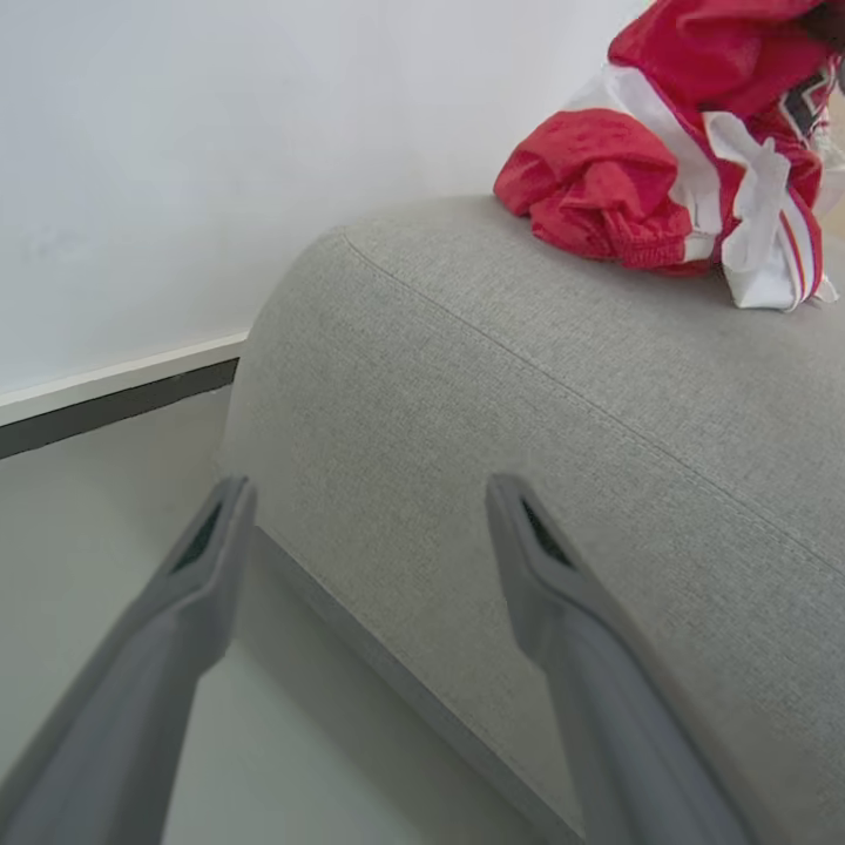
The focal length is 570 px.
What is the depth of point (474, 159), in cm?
86.6
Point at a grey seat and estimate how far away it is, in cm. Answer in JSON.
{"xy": [786, 467], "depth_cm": 27.2}
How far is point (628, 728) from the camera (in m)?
0.061
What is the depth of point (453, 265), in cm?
34.6
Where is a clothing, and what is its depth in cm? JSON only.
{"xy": [671, 177], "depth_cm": 33.0}
